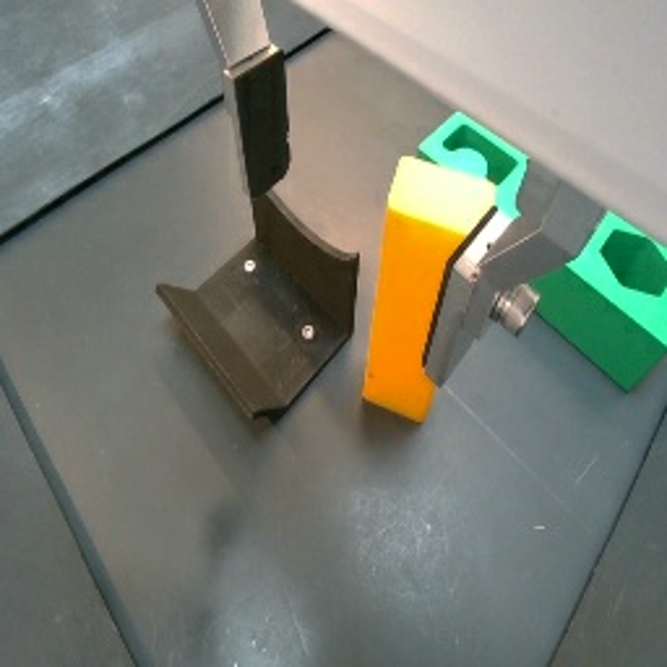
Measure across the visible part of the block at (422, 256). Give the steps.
Actual size: about 14.7 cm
Opposite edges: (377, 403), (450, 169)
Apparent size = sqrt((450 - 377)^2 + (403 - 169)^2) = 245 px
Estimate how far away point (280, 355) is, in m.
0.326
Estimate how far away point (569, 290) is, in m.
0.319
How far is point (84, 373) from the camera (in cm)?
32.7
